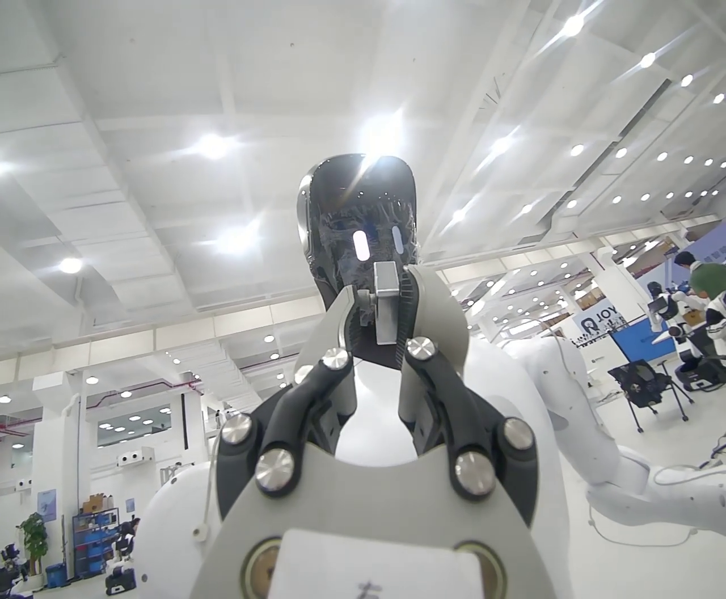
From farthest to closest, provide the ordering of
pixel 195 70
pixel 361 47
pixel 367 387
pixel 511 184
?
pixel 511 184
pixel 361 47
pixel 195 70
pixel 367 387

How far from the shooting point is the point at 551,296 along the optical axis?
651.6cm

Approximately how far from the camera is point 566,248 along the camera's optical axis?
21.473 ft

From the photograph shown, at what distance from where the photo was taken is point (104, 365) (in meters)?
4.276

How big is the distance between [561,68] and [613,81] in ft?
3.339

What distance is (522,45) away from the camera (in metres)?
3.149

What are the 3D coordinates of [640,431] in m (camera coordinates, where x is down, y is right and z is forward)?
(1.448, 2.694, 2.570)

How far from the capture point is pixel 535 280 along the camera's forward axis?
22.023ft

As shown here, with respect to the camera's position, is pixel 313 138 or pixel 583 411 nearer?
pixel 583 411

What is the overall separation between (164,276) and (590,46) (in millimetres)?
6825

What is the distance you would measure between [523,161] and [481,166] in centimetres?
78.6

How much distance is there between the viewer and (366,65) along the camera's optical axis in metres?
2.988

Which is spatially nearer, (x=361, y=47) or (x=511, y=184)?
(x=361, y=47)

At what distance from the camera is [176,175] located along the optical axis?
3290 mm

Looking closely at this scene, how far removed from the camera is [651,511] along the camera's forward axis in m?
0.393

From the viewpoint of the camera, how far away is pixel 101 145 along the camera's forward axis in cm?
266.7

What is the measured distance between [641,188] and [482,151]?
438.3 centimetres

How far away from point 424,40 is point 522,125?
2015mm

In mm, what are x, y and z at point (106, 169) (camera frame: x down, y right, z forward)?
(-1330, -2982, 2777)

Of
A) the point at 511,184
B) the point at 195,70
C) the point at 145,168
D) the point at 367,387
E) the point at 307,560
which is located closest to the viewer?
the point at 307,560

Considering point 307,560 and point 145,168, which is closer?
point 307,560

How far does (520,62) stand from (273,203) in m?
3.765

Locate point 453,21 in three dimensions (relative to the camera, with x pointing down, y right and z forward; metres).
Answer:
(-2.969, 0.899, 2.847)
